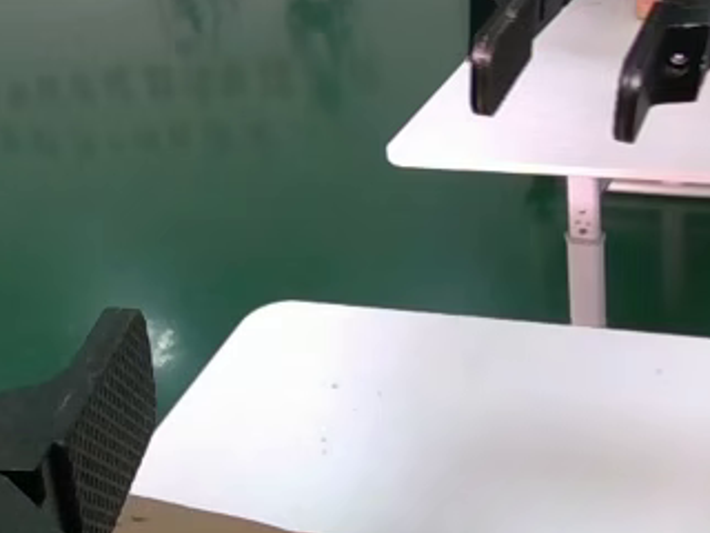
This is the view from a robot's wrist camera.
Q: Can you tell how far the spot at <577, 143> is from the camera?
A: 4.5 ft.
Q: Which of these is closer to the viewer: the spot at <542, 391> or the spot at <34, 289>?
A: The spot at <542, 391>.
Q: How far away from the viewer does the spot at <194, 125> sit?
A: 10.2 ft.
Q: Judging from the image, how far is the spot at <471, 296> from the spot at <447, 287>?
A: 0.2 ft.
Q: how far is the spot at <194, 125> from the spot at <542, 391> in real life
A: 7.8 ft.
